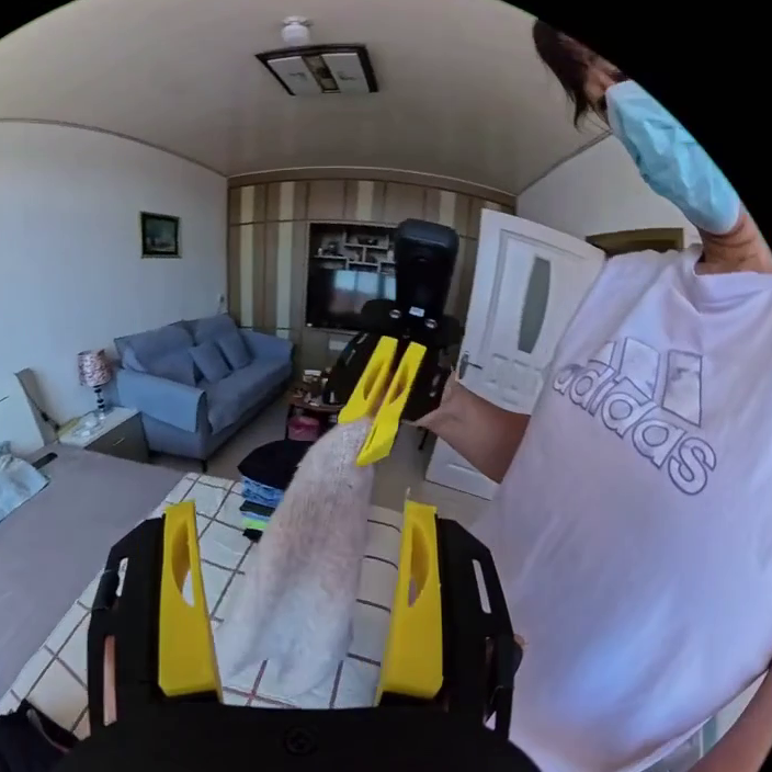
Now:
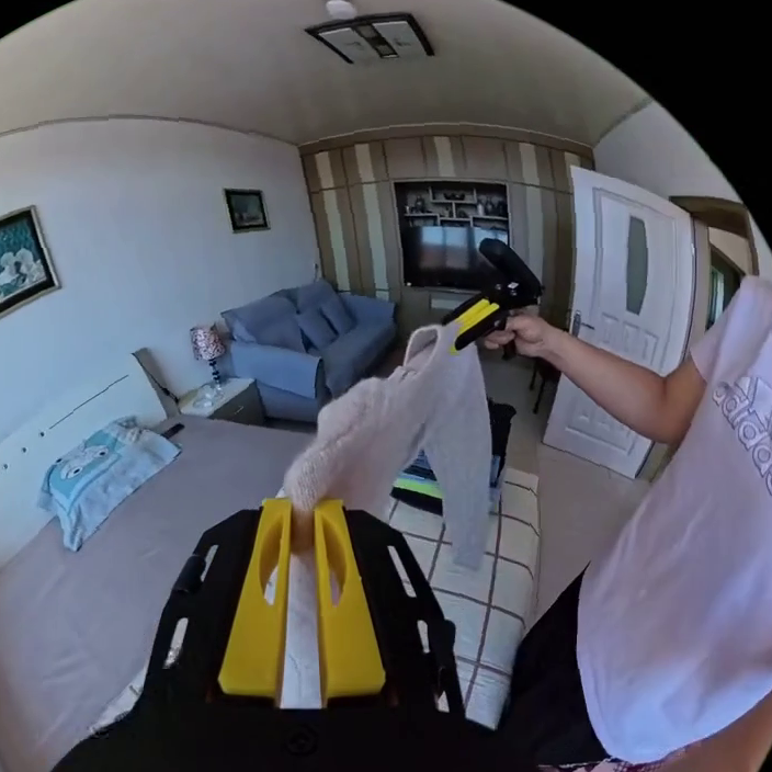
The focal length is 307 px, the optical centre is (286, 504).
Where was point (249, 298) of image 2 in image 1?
[146, 327]
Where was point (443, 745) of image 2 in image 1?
on the gripper
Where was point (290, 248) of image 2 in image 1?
[198, 279]
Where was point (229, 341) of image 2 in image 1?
[117, 369]
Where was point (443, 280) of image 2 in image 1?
[345, 323]
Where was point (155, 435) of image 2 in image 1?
[25, 464]
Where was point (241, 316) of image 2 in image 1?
[134, 344]
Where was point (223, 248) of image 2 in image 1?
[128, 273]
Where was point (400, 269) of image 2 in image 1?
[303, 309]
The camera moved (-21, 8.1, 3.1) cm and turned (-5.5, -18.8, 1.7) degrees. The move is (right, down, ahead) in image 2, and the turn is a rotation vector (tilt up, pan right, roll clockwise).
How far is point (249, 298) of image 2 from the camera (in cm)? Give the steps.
In image 1: (146, 327)
Lens distortion: too large to triangulate
Depth by eye ≈ 273.2 cm
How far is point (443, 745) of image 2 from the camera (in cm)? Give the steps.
In image 1: it moves with the camera, so can't triangulate
Depth by eye ≈ 4.3 cm
